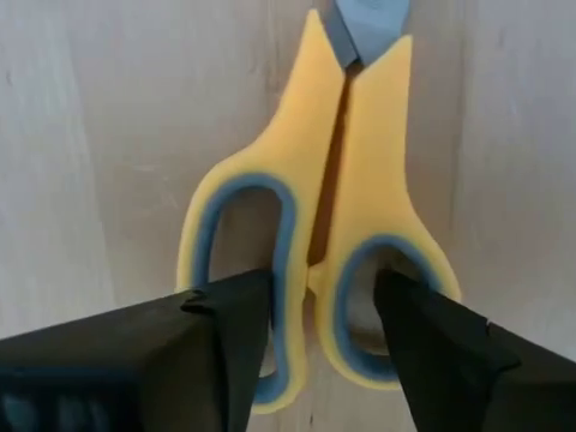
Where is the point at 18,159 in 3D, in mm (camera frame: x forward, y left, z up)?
(91, 65, 14)

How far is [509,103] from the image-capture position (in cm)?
8.6

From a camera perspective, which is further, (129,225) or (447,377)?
(129,225)

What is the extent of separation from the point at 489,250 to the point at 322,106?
0.054m

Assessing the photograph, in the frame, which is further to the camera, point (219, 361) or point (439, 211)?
point (439, 211)

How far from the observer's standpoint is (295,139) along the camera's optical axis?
0.086 meters

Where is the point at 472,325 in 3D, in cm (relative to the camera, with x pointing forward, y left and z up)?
(7.2, -3.4, -2.0)

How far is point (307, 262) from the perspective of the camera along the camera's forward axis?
0.317 ft

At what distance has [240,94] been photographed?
0.285 ft

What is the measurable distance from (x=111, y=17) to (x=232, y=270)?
0.064 metres

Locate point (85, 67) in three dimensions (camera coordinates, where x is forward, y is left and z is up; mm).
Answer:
(85, 45, 33)

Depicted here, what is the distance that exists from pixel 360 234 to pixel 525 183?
1.58 inches

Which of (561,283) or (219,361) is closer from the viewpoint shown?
(219,361)

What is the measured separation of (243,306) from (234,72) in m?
0.050

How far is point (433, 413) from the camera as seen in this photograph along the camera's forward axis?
75 mm

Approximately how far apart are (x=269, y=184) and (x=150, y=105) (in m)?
0.032

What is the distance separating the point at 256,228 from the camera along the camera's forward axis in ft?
0.316

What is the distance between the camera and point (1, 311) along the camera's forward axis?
0.338ft

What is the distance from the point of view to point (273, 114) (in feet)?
0.288

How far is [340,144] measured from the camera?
8.9cm

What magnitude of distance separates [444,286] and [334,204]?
3.2 cm
